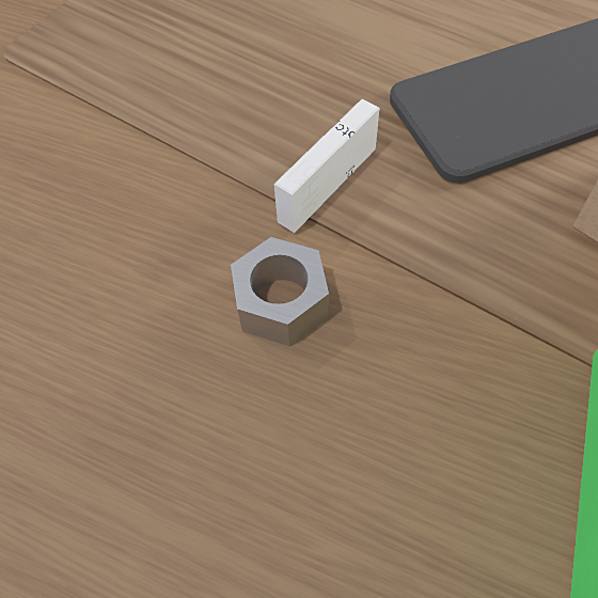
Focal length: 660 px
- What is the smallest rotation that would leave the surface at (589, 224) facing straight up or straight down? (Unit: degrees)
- 90°
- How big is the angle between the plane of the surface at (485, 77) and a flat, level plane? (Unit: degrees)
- 0°
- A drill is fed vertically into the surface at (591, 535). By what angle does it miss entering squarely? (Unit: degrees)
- 90°
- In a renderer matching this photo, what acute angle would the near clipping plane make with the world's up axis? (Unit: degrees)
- 59°
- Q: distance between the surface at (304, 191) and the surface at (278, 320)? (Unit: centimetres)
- 6.5 centimetres
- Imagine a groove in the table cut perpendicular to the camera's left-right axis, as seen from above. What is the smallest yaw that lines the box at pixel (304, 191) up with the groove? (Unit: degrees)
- 41°
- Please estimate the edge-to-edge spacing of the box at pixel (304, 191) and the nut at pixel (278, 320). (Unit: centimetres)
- 1.7 centimetres
